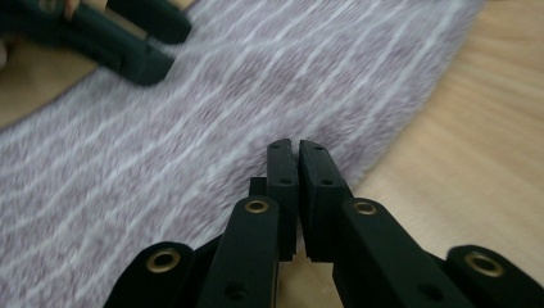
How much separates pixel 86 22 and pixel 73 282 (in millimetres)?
101

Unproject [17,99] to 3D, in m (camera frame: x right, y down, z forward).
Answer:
(-0.147, -0.031, 0.160)

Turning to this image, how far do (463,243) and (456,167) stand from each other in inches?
1.25

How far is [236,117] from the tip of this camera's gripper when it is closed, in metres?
0.03

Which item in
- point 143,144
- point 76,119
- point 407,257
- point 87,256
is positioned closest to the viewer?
point 407,257

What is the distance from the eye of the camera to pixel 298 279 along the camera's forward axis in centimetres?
10.3

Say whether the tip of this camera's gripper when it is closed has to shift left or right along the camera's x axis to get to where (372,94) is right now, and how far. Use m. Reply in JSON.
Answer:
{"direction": "right", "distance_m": 0.033}

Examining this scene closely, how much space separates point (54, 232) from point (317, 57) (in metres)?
0.13

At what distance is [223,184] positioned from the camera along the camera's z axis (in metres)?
0.10

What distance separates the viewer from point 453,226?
107mm

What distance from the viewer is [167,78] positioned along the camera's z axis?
148 mm

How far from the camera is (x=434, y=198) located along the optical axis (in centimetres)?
11.2

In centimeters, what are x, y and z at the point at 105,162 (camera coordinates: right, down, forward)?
(-7.0, 0.4, 11.7)

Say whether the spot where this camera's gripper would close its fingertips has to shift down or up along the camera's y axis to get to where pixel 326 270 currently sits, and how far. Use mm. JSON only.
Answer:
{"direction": "down", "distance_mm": 37}

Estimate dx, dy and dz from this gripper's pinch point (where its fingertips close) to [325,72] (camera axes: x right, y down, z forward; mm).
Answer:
(16, -44, 17)

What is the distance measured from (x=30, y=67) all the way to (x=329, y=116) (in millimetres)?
186

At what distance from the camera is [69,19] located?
115mm

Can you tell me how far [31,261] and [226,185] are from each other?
0.236ft

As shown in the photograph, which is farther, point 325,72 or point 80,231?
point 325,72

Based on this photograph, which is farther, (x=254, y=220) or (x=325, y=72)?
(x=325, y=72)

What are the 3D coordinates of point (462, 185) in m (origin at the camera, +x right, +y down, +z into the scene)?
(0.079, 0.013, 0.114)

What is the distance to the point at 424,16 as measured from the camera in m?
0.15

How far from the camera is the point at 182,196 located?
0.10m

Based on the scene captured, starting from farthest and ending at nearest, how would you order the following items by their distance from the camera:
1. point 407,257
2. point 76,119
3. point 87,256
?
point 76,119
point 87,256
point 407,257

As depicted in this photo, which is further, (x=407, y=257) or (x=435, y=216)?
(x=435, y=216)

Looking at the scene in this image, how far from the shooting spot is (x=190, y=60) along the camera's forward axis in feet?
0.49
